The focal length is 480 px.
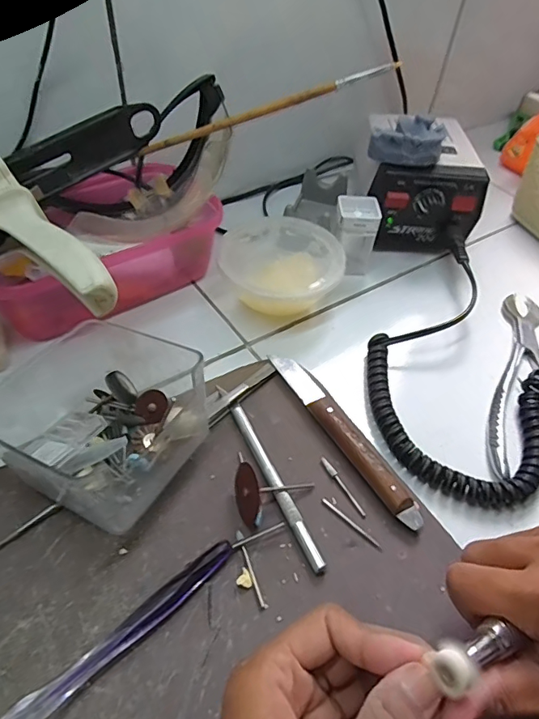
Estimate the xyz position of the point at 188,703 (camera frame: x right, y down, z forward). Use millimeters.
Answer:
(-37, 160, 221)

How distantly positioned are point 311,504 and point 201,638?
0.093 m

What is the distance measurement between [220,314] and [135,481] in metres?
0.171

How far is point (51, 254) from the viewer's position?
0.275 metres

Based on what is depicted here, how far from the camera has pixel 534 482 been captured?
295mm

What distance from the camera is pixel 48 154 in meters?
0.327

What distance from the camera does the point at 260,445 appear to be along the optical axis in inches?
12.10

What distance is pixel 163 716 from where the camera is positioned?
216 mm

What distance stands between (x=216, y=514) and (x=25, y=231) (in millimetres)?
205

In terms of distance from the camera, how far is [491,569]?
0.682 feet

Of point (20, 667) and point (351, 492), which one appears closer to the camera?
point (20, 667)

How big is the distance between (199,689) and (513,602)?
0.484 ft

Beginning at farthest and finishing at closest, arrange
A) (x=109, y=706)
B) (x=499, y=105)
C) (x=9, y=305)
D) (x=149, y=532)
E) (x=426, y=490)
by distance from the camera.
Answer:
1. (x=499, y=105)
2. (x=9, y=305)
3. (x=426, y=490)
4. (x=149, y=532)
5. (x=109, y=706)

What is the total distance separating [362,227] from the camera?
40.4 centimetres

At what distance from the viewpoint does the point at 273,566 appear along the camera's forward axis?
26.3 cm

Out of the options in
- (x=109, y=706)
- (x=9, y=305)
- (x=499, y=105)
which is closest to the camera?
(x=109, y=706)

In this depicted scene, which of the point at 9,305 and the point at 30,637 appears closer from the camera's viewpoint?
the point at 30,637

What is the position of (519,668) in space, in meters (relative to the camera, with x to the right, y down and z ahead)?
(0.101, 0.125, 0.192)

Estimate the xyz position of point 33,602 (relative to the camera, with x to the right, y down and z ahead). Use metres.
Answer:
(-0.121, 0.125, 0.245)

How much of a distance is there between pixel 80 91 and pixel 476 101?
2.202ft

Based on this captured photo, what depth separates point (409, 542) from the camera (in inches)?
10.94

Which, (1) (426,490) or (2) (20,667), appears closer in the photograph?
(2) (20,667)

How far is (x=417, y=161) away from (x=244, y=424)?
0.272 m
